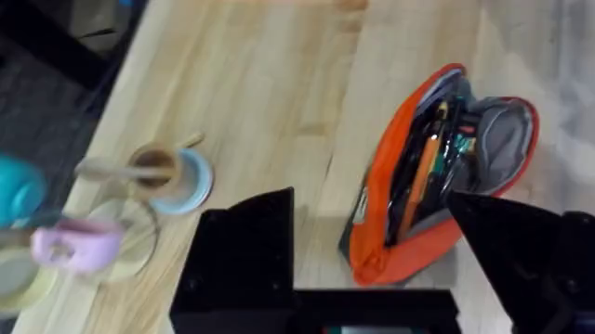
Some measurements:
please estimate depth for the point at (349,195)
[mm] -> Estimated at 380mm.
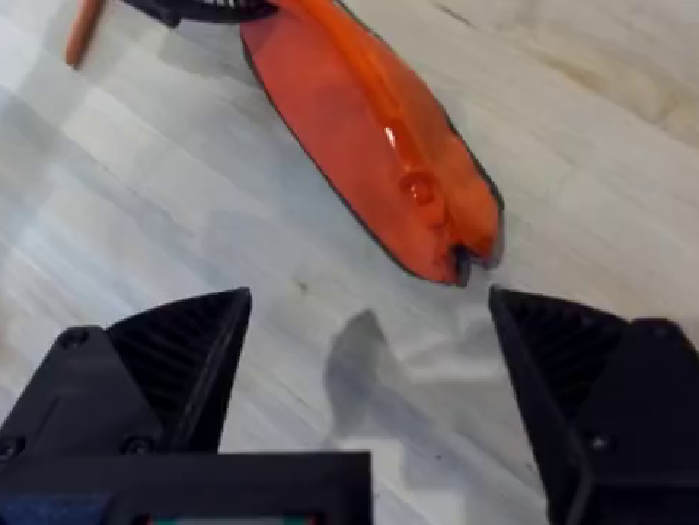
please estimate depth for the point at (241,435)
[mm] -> Estimated at 369mm.
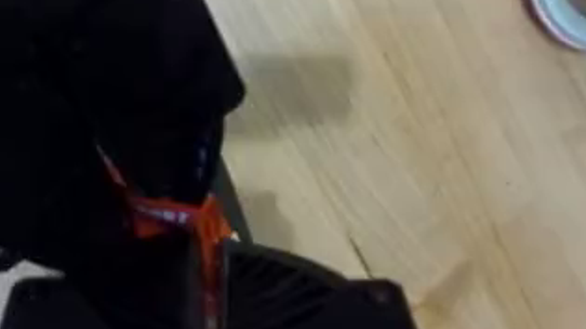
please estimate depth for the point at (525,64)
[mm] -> Estimated at 349mm.
